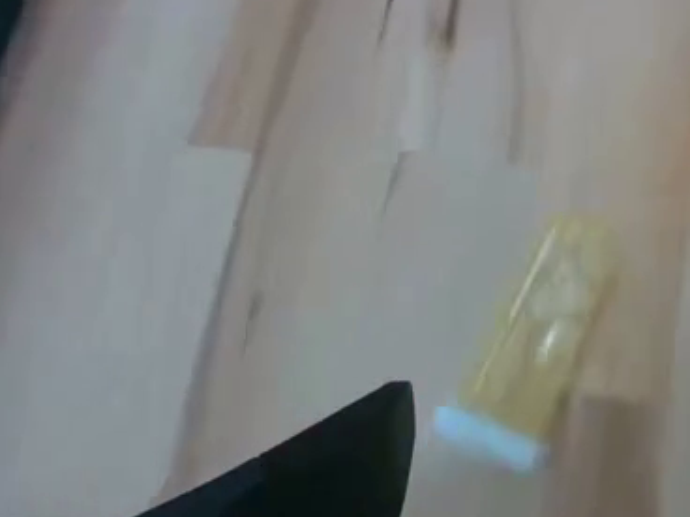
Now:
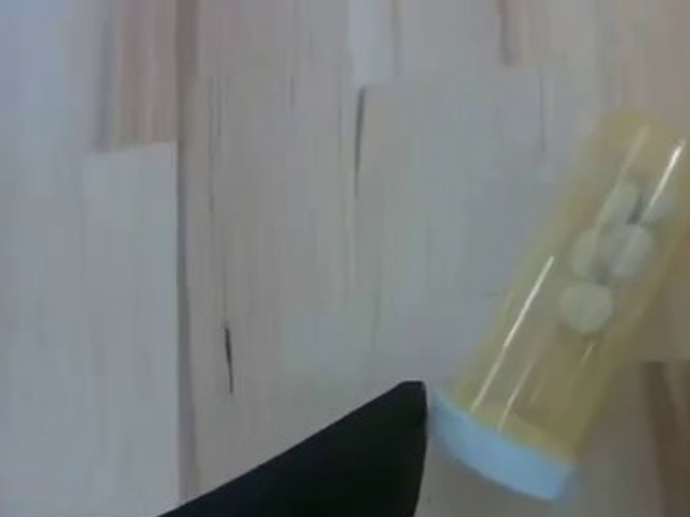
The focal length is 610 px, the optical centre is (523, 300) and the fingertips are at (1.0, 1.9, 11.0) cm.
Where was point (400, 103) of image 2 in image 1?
[429, 171]
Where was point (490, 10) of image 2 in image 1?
[507, 122]
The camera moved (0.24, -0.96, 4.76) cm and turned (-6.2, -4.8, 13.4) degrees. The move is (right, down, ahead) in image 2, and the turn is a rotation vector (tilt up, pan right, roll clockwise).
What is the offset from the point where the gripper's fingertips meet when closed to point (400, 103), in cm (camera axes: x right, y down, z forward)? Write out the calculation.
Same point in image 1: (429, 171)
Lens distortion: small
Corrected for the turn = (429, 171) rotated by (6.2, 4.8, -13.4) degrees = (443, 123)
Shift in x = 443 - 400 = 43 px
Pixels from centre = 443 - 523 = -80 px
Depth = (focal length · move right - pixels from centre · move ahead) / shift = (610 · 0.24 - (-80) · 4.76) / 43 = (146.4 - (-380.8)) / 43 = 527.2 / 43 = 12.3 cm
Right of the camera = (x - centre x) · depth / focal length = (400 - 523) · 12.3 / 610 = -2.5 cm
Down from the camera = (y - centre y) · depth / focal length = (103 - 300) · 12.3 / 610 = -4.0 cm
From the fingertips = (right, down, depth) - fingertips = (-2.5, -4.0, 12.3) - (1.0, 1.9, 11.0) = (-3.5, -5.9, 1.3) cm
Is that point where the fingertips would close? no
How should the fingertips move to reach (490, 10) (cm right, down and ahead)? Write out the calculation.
Same point in image 1: (507, 122)
Lens distortion: too large to triangulate
Depth by eye ≈ 12.7 cm
Right of the camera = (x - centre x) · depth / focal length = (490 - 523) · 12.7 / 610 = -0.7 cm
Down from the camera = (y - centre y) · depth / focal length = (10 - 300) · 12.7 / 610 = -6.0 cm
From the fingertips = (right, down, depth) - fingertips = (-0.7, -6.0, 12.7) - (1.0, 1.9, 11.0) = (-1.7, -7.9, 1.7) cm
Is that point where the fingertips would close? no
